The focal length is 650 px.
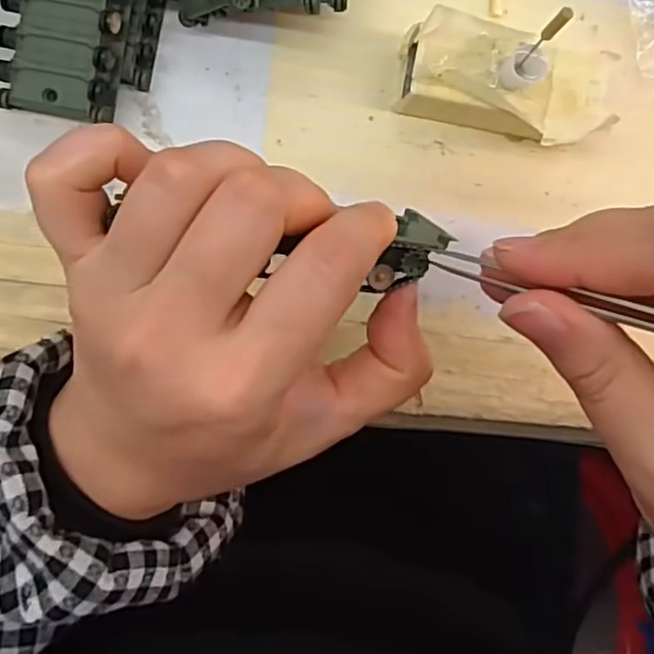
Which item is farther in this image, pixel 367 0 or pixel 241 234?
pixel 367 0

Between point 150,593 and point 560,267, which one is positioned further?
point 150,593

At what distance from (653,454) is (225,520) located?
146mm

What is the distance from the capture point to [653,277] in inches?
5.46

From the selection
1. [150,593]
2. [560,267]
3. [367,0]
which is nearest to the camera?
[560,267]

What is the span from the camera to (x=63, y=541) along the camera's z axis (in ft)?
0.647

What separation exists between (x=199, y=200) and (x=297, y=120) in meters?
0.124

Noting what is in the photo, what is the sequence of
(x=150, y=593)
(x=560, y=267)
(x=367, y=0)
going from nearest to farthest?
(x=560, y=267) < (x=150, y=593) < (x=367, y=0)

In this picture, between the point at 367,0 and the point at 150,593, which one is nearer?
the point at 150,593

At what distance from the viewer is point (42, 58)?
23.7 centimetres

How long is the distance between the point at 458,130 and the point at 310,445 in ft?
0.503

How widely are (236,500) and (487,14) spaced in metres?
0.224

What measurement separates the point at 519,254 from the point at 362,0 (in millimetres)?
162

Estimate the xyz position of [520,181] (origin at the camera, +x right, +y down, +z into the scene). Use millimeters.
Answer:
(86, -65, 276)

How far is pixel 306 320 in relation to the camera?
158 millimetres

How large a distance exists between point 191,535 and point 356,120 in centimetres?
16.5

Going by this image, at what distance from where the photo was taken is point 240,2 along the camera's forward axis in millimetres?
214

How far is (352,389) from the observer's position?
0.200 metres

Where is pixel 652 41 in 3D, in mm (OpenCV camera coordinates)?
(149, -130, 272)

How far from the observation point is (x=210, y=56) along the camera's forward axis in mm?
258

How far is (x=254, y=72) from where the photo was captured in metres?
0.261

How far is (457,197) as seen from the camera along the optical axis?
0.275m

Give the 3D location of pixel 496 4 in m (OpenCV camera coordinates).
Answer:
(0.076, -0.143, 0.265)
